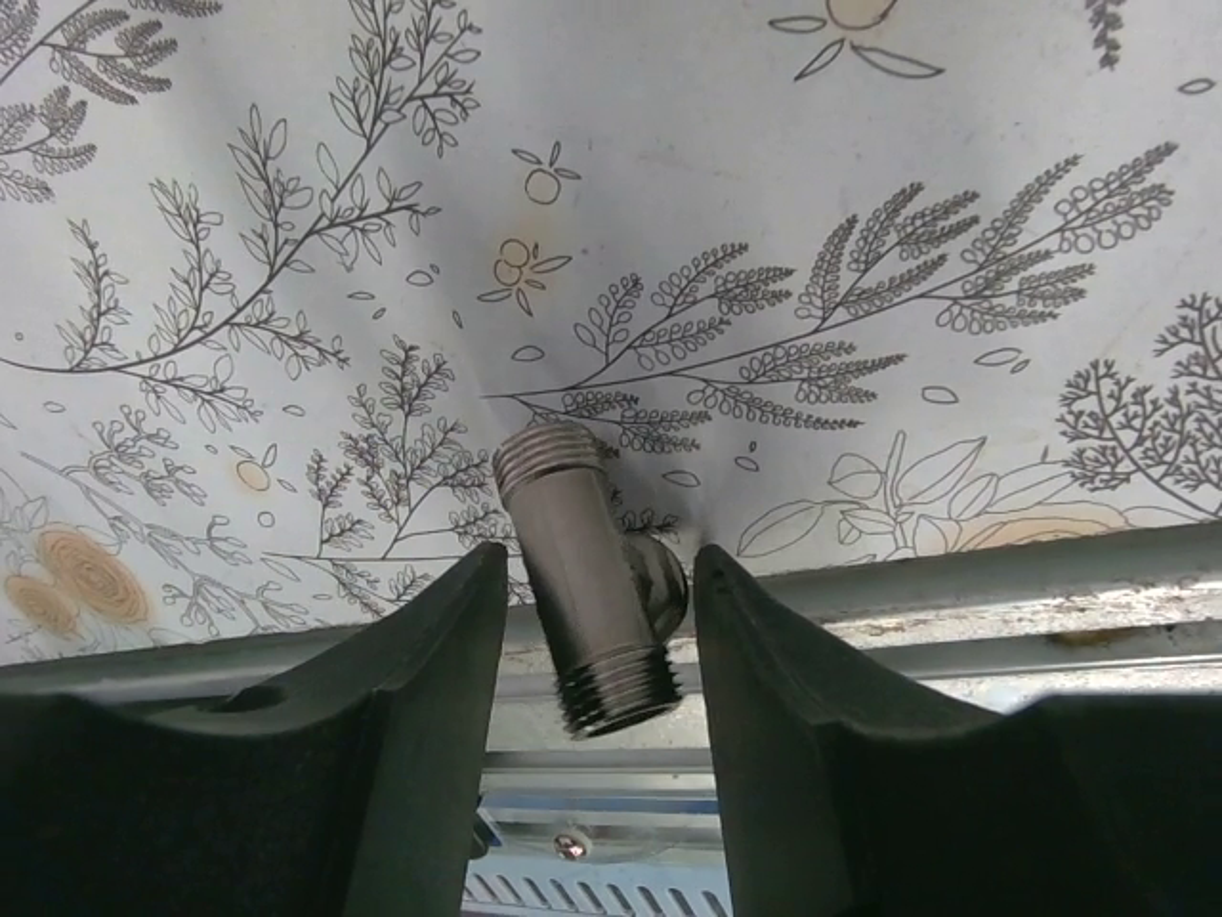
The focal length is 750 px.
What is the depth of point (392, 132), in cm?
12.0
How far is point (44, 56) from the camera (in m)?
0.13
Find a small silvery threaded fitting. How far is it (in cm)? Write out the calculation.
Location: (604, 587)
Edge pixels: (559, 423), (644, 718)
Size in the image = √((644 − 559)² + (718 − 423)²) = 307 px
True size ≈ 5.4 cm
Depth = focal length × true size / size in the image = 750 × 5.4 / 307 = 13.2 cm
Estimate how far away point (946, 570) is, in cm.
13.6
